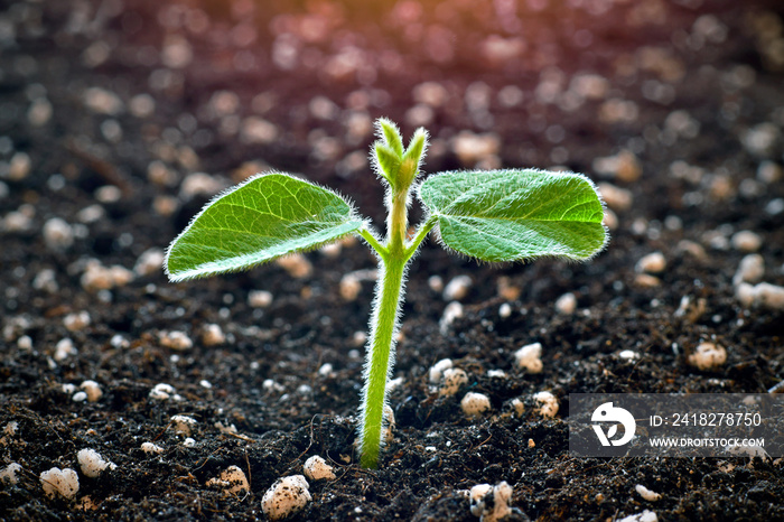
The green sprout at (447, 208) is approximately 77 mm in width.
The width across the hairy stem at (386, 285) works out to 4 mm.
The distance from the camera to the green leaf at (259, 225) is 174 mm.
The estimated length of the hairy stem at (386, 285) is 60 mm.
